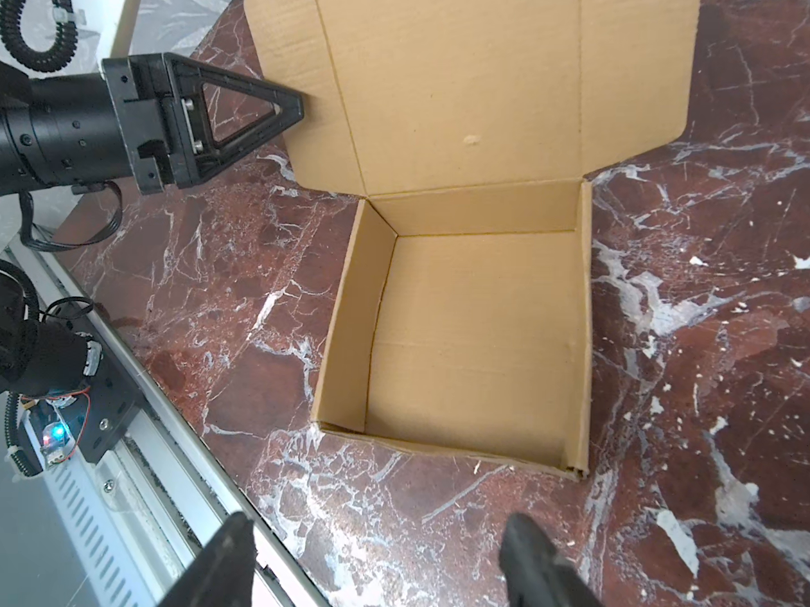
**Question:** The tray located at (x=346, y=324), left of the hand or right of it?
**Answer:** Should be left.

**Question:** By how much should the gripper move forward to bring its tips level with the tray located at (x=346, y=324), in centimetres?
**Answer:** Around 19.5 cm to go.

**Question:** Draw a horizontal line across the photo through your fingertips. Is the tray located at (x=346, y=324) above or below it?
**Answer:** The tray located at (x=346, y=324) appears above the fingertips in the photo.

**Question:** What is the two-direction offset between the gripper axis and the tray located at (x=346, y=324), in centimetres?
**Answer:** It's 1.4 cm left and 7.0 cm down in the gripper's frame.

